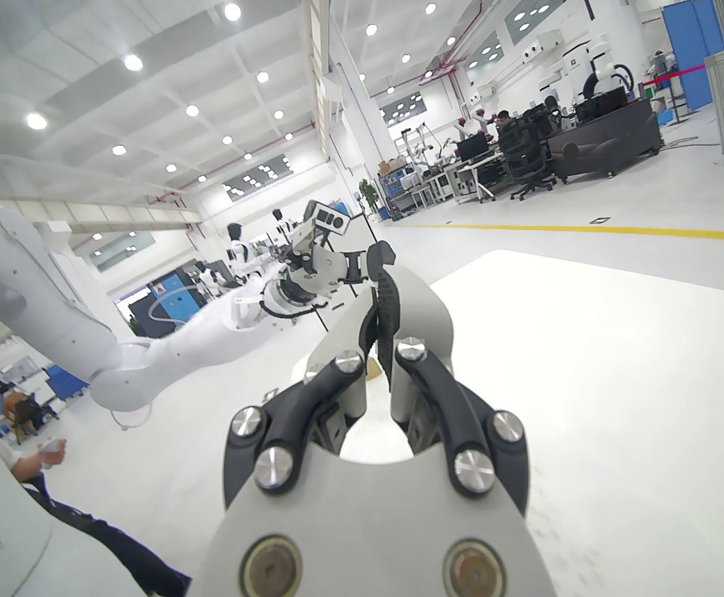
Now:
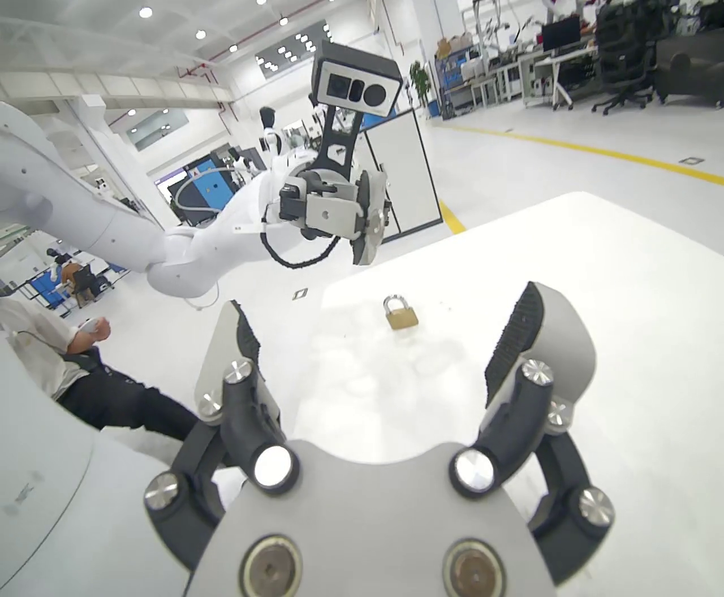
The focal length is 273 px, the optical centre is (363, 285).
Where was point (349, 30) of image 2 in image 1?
[305, 160]
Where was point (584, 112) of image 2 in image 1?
[505, 200]
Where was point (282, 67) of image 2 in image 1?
[247, 192]
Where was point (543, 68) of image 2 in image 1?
[464, 173]
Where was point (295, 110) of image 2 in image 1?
[260, 225]
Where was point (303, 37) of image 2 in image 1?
[265, 168]
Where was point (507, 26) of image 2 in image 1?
[431, 147]
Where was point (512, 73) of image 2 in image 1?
[442, 180]
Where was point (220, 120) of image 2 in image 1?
[187, 238]
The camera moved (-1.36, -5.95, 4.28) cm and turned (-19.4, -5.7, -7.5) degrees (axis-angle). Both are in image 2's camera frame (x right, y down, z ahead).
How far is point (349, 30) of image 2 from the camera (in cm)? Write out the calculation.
Same point in image 1: (305, 160)
Lens distortion: too large to triangulate
Depth by eye ≈ 541.0 cm
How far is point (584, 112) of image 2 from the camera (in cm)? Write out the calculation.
Same point in image 1: (505, 200)
Lens distortion: too large to triangulate
Depth by eye ≈ 331.8 cm
